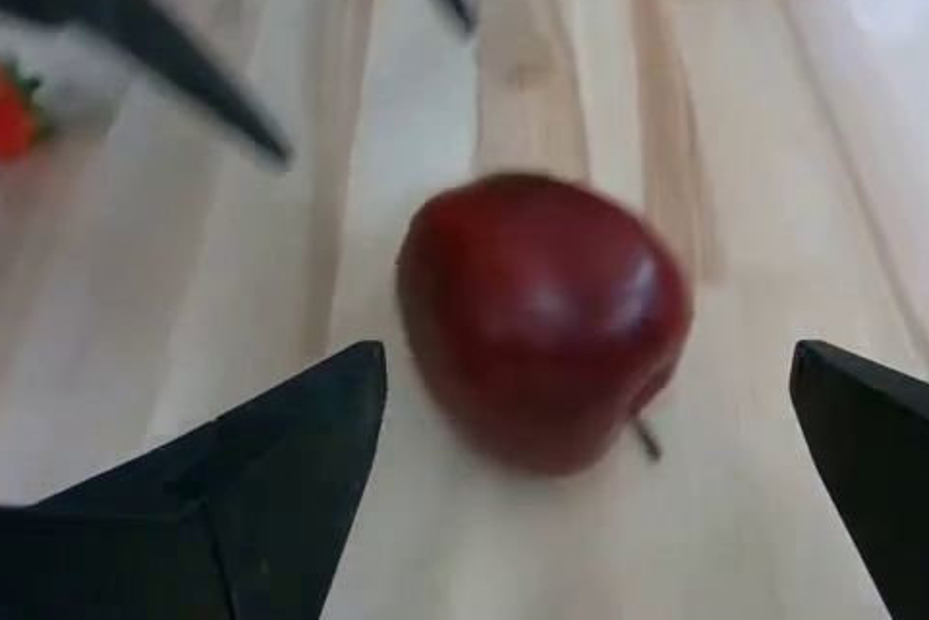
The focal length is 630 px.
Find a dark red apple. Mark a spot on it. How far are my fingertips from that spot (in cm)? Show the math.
Where the fingertips would meet: pixel (606, 375), depth ≈ 10.9 cm
Dark red apple: pixel (545, 310), depth ≈ 13.2 cm
Ahead = object depth − fingertip depth = 13.2 − 10.9 = 2.3 cm
Right of the fingertips ≈ -1.0 cm
Down from the fingertips ≈ -1.0 cm
Straight-line distance = √(ahead² + right² + down²) = √(2.3² + (-1.0)² + (-1.0)²) = 2.7 cm
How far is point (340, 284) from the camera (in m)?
0.203
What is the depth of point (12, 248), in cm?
20.4
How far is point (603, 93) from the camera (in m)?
0.254
